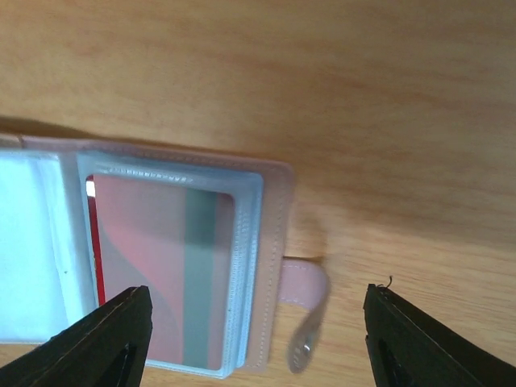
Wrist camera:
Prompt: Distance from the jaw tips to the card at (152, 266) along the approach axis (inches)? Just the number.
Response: 1.0

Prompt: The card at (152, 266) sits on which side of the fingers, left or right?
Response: left

